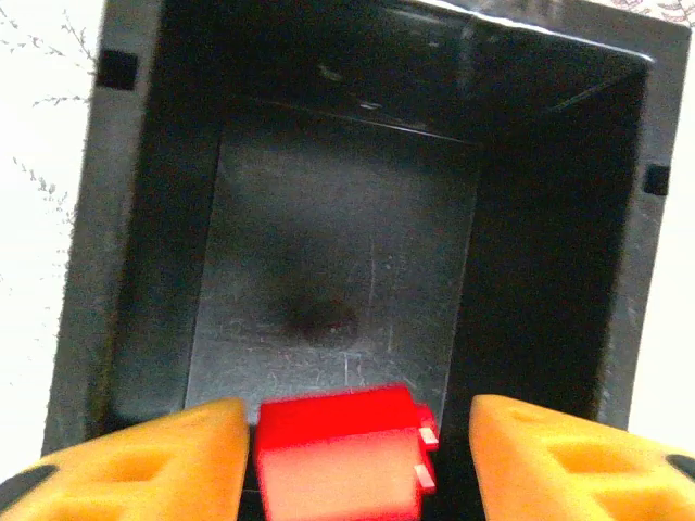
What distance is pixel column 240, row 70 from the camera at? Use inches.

4.9 inches

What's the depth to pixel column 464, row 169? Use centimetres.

16.1 centimetres

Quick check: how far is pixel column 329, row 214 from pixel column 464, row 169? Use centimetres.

5.4 centimetres

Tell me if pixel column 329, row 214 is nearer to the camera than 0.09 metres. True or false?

false

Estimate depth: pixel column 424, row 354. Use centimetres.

16.3 centimetres

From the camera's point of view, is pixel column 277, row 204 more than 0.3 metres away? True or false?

false

